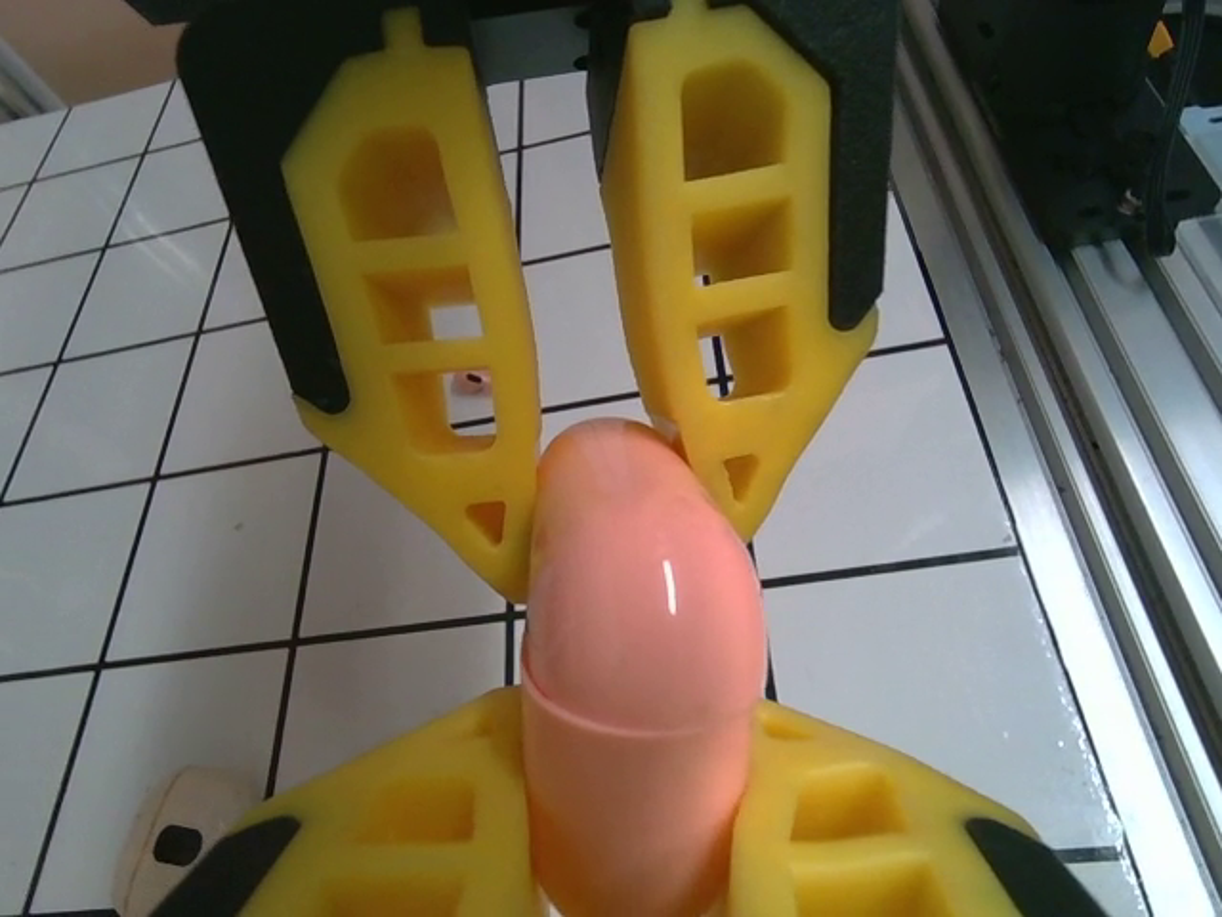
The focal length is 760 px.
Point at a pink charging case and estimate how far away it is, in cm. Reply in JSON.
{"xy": [640, 633], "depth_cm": 6.0}
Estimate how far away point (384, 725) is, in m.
0.30
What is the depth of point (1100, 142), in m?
0.35
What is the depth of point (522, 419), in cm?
8.5
